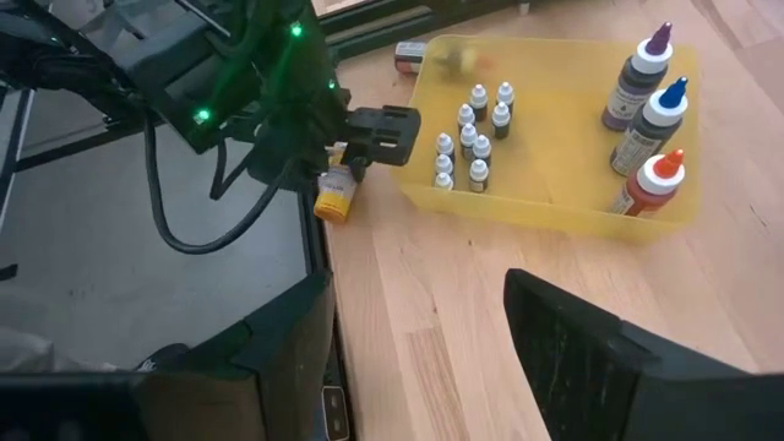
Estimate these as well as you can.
Question: How far does the yellow tray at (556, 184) sit from the gripper fingertips in mm? A rough figure will do. Reply in plain English.
Answer: Close to 339 mm.

